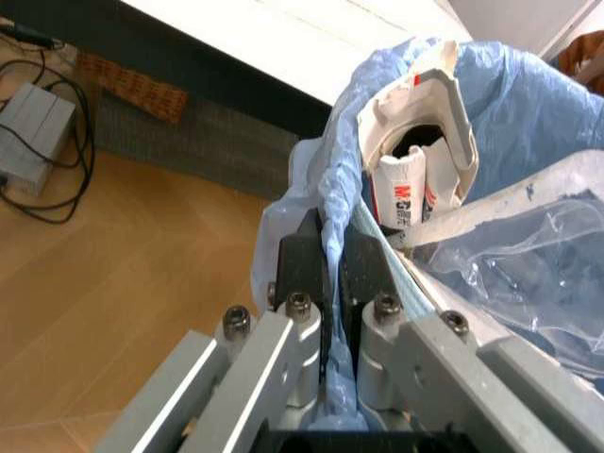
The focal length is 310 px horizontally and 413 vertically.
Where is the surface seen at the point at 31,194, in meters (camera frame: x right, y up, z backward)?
(-0.718, 0.064, -0.811)

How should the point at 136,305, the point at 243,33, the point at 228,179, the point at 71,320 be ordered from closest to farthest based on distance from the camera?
the point at 243,33 < the point at 71,320 < the point at 136,305 < the point at 228,179

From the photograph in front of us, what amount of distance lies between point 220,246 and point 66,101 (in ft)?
1.868

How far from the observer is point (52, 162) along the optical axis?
84.7 centimetres

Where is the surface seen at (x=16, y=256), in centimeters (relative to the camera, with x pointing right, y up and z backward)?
(-69.5, -5.4, -74.4)

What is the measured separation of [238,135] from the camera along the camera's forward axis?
3.892ft

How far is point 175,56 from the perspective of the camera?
0.202 m

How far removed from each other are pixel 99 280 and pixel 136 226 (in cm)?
16.4

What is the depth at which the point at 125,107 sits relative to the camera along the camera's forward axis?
37.29 inches

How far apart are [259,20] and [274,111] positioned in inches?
2.36

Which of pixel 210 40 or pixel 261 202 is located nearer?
pixel 210 40

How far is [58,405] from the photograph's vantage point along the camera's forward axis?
0.676 m

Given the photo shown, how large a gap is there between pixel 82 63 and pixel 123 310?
1.753ft

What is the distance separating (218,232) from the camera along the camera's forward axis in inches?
42.87

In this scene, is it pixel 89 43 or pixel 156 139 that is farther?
pixel 156 139

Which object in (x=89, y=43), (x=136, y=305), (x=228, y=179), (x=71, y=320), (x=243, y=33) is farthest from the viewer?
(x=228, y=179)

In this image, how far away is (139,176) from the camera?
1.008 m

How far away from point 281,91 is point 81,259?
2.724 feet

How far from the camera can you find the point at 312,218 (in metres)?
0.127

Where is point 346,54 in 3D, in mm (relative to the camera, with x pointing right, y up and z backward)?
(50, 137, -321)

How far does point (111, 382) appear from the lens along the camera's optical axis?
74.5 cm

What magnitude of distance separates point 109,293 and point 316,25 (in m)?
0.793
